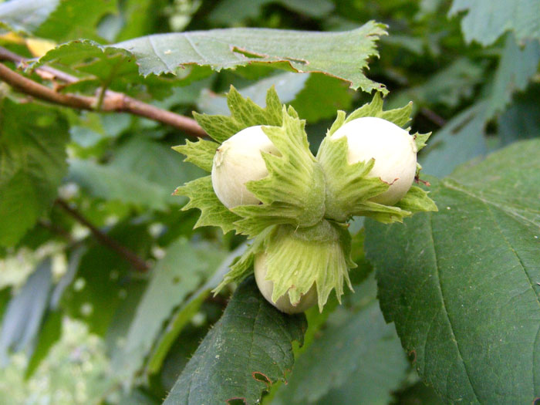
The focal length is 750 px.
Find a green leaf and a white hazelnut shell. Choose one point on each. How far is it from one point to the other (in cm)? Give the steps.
Green leaf: at (262, 49), depth ≈ 17.8 cm
White hazelnut shell: at (383, 153), depth ≈ 14.3 cm
Gap across the image ≈ 3.6 cm
Depth gap = 17.8 − 14.3 = 3.5 cm
Distance = √(gap across the image² + depth gap²) = √(3.6² + 3.5²) = 5.0 cm
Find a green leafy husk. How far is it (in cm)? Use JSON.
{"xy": [271, 190], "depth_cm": 14.3}
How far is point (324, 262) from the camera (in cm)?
15.2
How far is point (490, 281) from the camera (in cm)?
15.2
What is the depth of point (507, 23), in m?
0.224
